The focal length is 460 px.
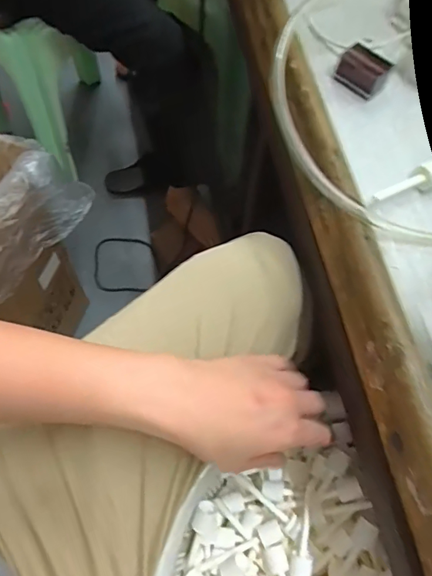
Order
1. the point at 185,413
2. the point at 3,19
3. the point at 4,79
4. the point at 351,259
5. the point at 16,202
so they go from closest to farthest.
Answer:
1. the point at 185,413
2. the point at 351,259
3. the point at 16,202
4. the point at 3,19
5. the point at 4,79

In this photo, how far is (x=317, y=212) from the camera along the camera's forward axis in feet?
1.188

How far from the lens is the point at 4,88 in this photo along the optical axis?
41.75 inches

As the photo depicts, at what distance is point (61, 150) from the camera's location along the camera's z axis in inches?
40.19

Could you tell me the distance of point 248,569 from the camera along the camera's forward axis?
0.406 meters

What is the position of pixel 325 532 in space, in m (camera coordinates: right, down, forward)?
(0.097, 0.217, 0.404)

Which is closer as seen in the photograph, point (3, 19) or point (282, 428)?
point (282, 428)

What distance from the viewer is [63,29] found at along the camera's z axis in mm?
817

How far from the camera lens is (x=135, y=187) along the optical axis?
3.880ft

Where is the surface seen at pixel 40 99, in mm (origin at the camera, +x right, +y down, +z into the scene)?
(-359, -386, 934)

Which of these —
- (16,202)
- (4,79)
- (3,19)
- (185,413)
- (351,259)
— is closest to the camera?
(185,413)

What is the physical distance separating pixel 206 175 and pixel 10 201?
620 mm

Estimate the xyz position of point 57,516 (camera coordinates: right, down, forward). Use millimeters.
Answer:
(-107, 154, 307)

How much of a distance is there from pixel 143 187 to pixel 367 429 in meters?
0.970

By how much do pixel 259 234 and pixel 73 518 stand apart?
0.264 m

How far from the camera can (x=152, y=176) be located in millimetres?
1177

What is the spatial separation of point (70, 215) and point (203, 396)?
1.800 feet

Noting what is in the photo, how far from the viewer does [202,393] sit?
0.908 feet

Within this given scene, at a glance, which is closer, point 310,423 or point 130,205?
point 310,423

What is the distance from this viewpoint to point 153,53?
74.2 centimetres

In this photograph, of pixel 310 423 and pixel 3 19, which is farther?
pixel 3 19

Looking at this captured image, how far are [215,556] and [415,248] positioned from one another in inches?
12.54

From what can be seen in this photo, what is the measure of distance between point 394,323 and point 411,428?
6.2cm
